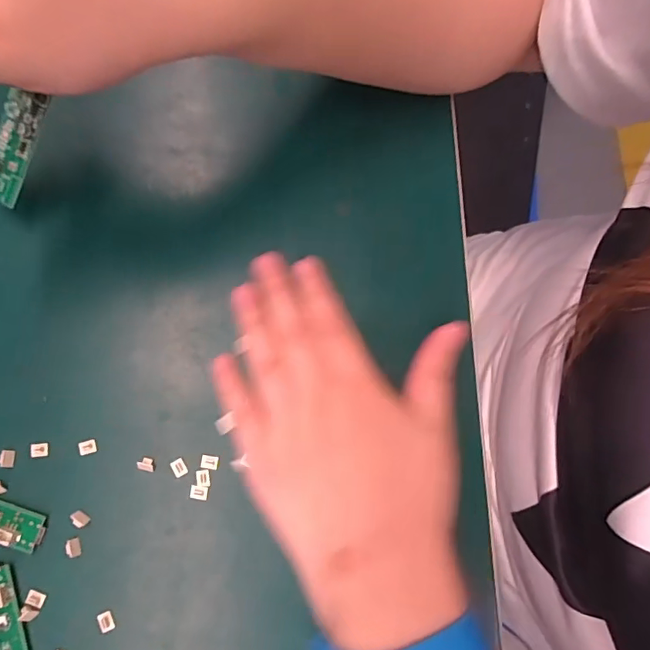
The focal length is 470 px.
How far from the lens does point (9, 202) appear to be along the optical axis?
23.5 cm

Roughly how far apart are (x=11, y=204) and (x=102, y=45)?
120 millimetres

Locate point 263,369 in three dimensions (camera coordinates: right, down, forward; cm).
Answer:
(-3.1, 2.2, 22.5)

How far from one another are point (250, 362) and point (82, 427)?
0.294 ft

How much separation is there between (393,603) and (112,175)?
0.256 metres

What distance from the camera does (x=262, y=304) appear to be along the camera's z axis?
23.6 cm

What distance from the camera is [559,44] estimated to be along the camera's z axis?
10.12 inches

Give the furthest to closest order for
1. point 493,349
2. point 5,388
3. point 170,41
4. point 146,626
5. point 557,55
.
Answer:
point 493,349 → point 557,55 → point 5,388 → point 146,626 → point 170,41

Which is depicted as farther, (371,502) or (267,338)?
(267,338)

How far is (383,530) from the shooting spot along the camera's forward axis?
0.180m

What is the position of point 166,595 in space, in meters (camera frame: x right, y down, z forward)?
(-0.074, 0.126, 0.204)

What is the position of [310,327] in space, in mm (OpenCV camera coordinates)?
(-8, 2, 231)

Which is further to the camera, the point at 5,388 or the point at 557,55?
the point at 557,55

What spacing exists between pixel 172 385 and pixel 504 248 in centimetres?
29.5

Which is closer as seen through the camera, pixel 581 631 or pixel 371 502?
pixel 371 502

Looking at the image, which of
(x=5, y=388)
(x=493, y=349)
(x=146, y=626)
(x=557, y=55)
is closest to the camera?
(x=146, y=626)

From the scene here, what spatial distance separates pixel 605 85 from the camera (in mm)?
266

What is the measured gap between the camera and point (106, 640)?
19.5cm

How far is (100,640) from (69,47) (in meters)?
0.236

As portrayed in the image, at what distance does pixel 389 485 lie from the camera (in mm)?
193

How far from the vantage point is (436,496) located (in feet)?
0.624

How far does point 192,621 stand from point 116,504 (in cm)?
6.5

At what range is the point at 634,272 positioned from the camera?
0.180m
